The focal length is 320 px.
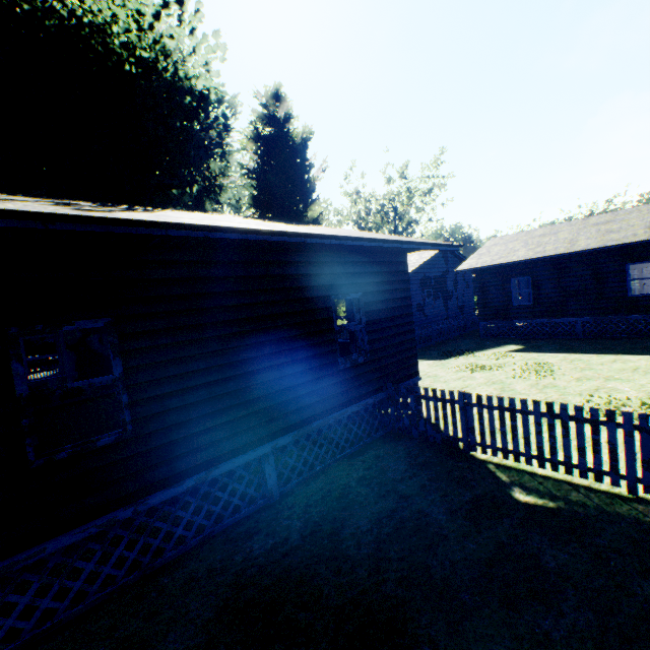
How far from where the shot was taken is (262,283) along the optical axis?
5816mm

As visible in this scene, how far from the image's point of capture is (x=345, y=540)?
465cm

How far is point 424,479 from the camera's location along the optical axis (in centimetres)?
592

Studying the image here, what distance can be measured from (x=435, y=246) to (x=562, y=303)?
14.2 m

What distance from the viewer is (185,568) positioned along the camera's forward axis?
4.50 m

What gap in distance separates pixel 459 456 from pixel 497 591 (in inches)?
123

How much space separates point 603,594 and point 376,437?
480 centimetres

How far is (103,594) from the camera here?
4.13 meters

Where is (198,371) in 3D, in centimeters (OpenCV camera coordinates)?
(-194, 71, 499)

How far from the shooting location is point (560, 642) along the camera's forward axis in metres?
3.03

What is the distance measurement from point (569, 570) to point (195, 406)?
519cm

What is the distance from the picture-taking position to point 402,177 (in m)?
41.7

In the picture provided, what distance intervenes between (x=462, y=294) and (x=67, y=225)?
27605 mm

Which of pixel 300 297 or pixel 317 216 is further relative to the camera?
pixel 317 216

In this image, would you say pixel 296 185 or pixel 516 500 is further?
pixel 296 185

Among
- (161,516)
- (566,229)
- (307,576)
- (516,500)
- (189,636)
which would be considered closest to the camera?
(189,636)

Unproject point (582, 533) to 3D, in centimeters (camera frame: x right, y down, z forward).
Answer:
(338, 274, 426)

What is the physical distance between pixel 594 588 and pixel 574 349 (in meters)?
14.0

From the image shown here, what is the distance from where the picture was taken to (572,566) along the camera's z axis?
150 inches

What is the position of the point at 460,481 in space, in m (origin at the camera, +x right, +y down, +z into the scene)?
(2.39, 2.76, 5.73)

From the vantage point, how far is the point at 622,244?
47.8 ft

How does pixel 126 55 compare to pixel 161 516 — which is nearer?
pixel 161 516

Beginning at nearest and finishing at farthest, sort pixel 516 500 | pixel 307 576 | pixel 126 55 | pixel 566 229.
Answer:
pixel 307 576
pixel 516 500
pixel 126 55
pixel 566 229
